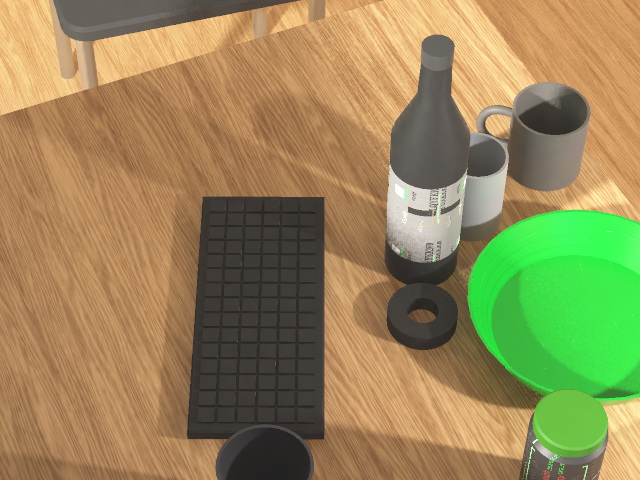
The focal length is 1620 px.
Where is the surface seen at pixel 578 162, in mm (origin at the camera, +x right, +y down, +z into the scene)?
(278, -83, 1741)

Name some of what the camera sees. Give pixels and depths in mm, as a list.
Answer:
- keyboard (259, 317): 1620 mm

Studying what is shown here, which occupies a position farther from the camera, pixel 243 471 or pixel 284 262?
pixel 284 262

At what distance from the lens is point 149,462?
152.5 centimetres

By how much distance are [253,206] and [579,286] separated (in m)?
0.350

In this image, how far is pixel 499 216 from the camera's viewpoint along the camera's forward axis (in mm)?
1701

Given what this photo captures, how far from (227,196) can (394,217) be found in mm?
212

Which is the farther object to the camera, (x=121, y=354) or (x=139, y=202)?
(x=139, y=202)

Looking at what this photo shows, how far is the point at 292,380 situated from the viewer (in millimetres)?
1567

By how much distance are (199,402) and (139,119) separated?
15.97 inches

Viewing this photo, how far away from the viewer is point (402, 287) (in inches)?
64.53

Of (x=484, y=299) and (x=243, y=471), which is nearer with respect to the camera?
(x=243, y=471)

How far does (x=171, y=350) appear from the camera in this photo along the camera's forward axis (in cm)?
161.0

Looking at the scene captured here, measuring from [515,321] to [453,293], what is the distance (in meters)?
0.072

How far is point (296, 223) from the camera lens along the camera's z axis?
169.7cm

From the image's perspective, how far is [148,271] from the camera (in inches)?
65.97

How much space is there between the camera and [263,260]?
1664mm

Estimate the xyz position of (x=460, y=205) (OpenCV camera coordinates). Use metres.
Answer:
(0.139, -0.034, 1.596)
